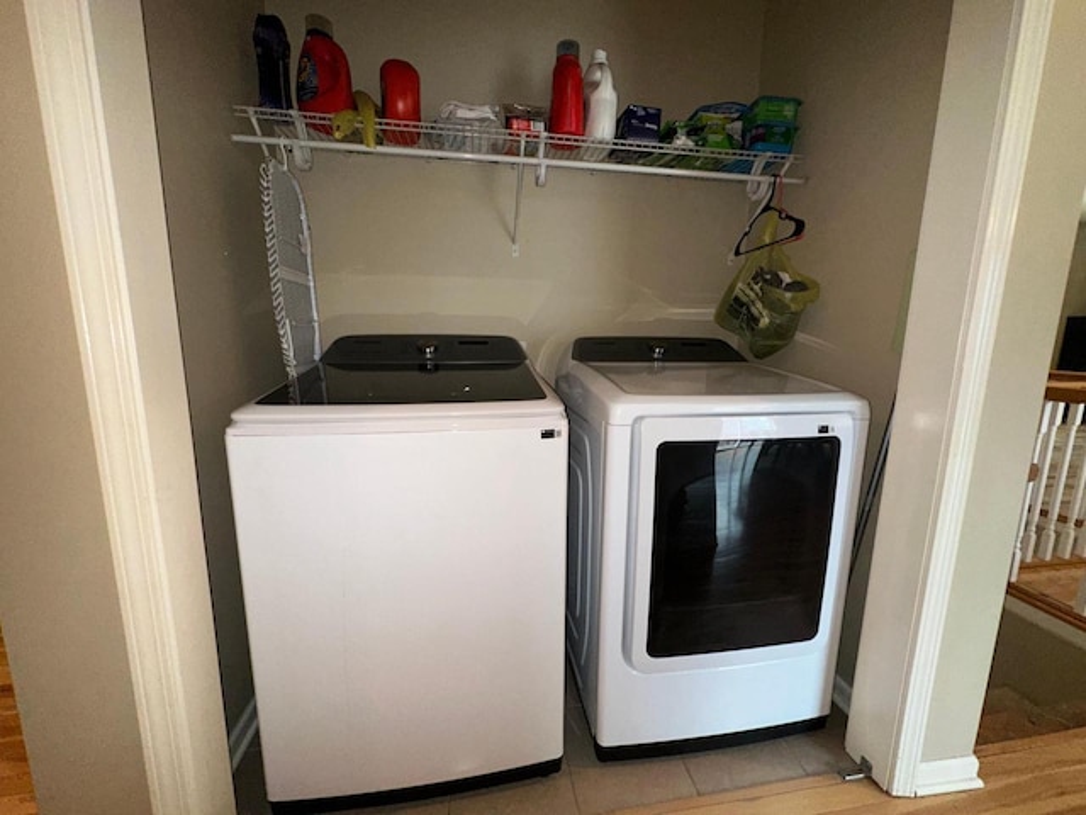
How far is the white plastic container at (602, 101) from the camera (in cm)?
146.5
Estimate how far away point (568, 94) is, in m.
1.430
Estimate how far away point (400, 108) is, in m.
1.394
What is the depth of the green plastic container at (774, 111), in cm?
161.4
